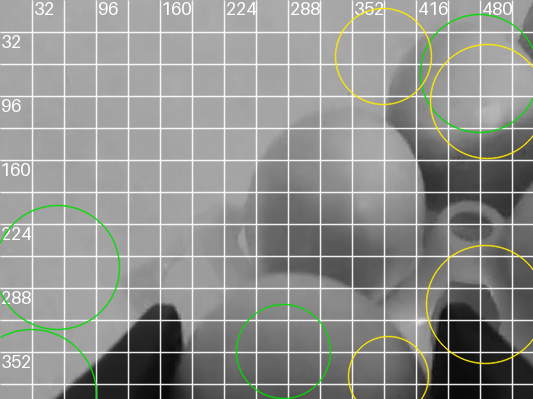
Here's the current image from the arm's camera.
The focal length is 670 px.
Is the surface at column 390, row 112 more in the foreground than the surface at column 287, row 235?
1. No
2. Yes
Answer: 1
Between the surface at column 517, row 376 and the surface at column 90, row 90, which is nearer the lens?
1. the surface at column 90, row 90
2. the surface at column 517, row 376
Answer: 2
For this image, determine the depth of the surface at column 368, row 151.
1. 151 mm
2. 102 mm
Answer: 1
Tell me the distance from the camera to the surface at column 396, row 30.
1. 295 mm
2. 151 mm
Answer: 1
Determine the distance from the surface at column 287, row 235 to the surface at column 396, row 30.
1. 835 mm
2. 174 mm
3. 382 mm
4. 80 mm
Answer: 2
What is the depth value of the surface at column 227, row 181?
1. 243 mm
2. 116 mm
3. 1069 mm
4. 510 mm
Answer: 1
